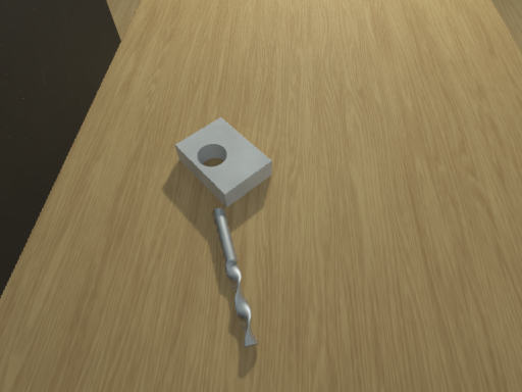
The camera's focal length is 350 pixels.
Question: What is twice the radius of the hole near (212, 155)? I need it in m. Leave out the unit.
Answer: 0.029

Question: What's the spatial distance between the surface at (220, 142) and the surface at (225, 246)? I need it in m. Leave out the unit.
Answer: 0.111

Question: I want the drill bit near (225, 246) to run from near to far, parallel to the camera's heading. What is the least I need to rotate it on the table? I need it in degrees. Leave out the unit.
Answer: 16

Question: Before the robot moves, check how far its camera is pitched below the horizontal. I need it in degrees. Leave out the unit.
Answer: 57

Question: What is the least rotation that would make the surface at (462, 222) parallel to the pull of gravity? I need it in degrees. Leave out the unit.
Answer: 90

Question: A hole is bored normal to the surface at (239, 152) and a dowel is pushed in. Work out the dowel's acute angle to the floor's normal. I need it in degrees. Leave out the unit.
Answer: 0

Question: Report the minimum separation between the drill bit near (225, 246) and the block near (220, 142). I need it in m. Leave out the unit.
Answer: 0.007

